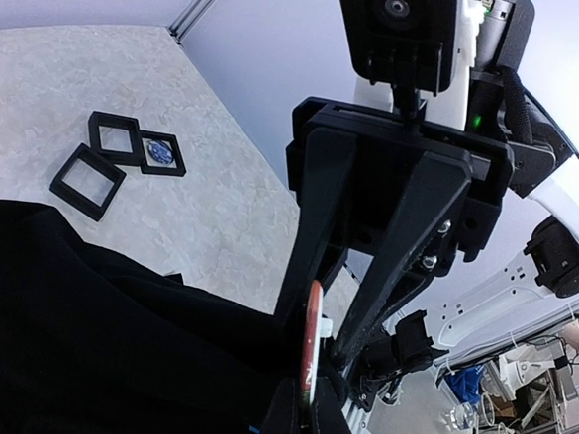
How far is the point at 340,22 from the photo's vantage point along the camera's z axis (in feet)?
1.865

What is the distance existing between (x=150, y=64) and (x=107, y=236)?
0.354 meters

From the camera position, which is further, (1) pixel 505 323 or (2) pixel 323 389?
(1) pixel 505 323

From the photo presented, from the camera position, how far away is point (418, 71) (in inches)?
3.99

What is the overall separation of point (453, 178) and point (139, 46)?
2.030 ft

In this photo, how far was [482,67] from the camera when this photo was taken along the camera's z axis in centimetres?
16.7

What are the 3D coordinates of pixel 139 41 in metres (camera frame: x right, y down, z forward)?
(-0.282, -0.327, 0.548)

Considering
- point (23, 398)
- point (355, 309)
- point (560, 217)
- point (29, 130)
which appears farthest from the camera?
point (29, 130)

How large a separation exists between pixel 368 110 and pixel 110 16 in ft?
2.004

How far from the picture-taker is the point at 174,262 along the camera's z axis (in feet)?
1.314

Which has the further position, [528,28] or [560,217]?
[560,217]

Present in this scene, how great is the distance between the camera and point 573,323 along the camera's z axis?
572 mm

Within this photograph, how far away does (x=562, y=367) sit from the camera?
584 mm

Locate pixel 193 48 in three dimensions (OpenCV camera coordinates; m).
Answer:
(-0.218, -0.379, 0.701)

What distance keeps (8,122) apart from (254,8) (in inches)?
20.32

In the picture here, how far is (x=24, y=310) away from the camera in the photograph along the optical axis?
0.649 ft

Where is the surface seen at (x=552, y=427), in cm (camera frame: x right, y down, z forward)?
(263.4, 214.0, 231.7)

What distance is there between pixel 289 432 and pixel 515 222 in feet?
2.196

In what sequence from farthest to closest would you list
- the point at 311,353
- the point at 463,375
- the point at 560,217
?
1. the point at 463,375
2. the point at 560,217
3. the point at 311,353

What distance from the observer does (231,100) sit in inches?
27.93

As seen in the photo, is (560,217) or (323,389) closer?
(323,389)

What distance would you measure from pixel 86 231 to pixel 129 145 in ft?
0.485

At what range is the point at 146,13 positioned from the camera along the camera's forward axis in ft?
1.876
